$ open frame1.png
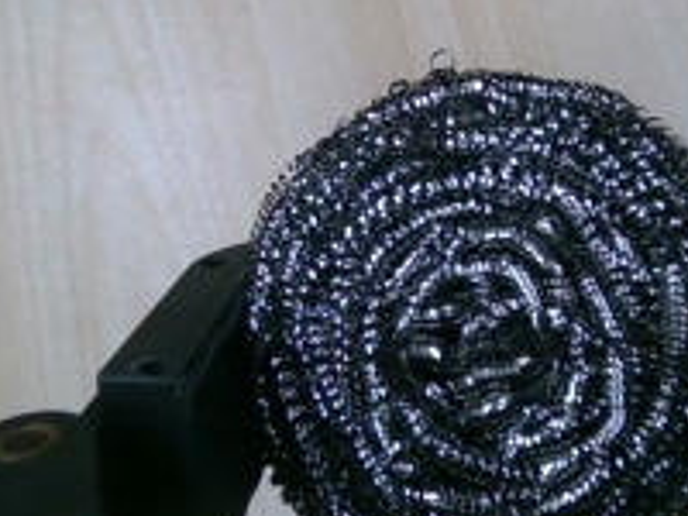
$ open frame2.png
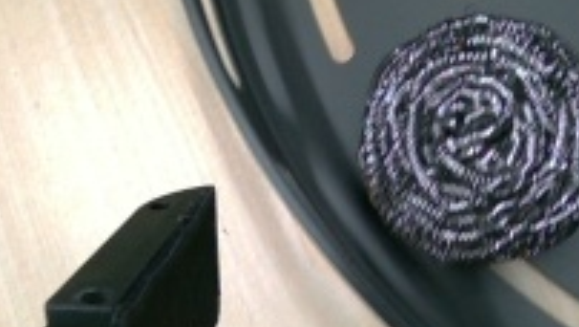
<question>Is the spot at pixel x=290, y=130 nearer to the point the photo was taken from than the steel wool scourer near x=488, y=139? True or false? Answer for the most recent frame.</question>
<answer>False.</answer>
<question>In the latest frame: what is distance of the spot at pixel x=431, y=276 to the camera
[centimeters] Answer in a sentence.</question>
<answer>The camera sees the spot at pixel x=431, y=276 at a depth of 16.4 cm.</answer>
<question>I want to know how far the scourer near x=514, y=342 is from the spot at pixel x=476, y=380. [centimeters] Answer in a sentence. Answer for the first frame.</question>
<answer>The distance separating the scourer near x=514, y=342 and the spot at pixel x=476, y=380 is roughly 0.5 cm.</answer>
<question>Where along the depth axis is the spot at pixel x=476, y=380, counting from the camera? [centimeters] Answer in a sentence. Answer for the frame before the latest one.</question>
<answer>The spot at pixel x=476, y=380 lies at roughly 6.3 cm from the camera.</answer>
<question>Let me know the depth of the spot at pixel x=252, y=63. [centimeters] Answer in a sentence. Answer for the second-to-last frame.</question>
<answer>The spot at pixel x=252, y=63 lies at roughly 15.9 cm from the camera.</answer>
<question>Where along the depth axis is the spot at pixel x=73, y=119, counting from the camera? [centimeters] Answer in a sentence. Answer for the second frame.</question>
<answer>In camera coordinates, the spot at pixel x=73, y=119 has a depth of 20.1 cm.</answer>
